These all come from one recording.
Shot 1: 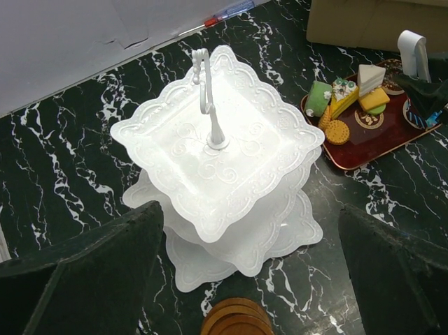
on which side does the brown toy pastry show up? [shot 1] right
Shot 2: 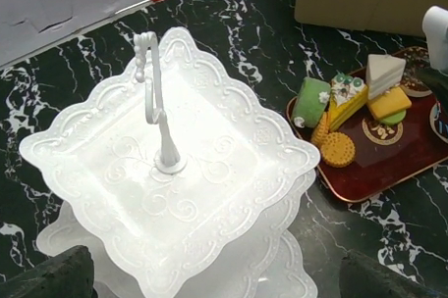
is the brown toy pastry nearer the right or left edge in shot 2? right
